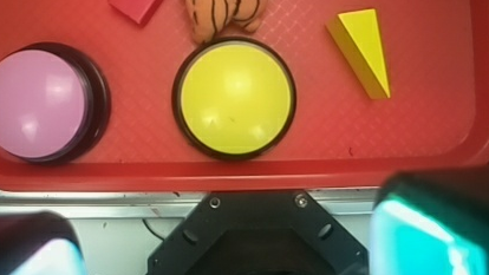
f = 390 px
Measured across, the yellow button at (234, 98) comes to 7.9 centimetres.
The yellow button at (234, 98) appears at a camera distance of 24.7 centimetres.
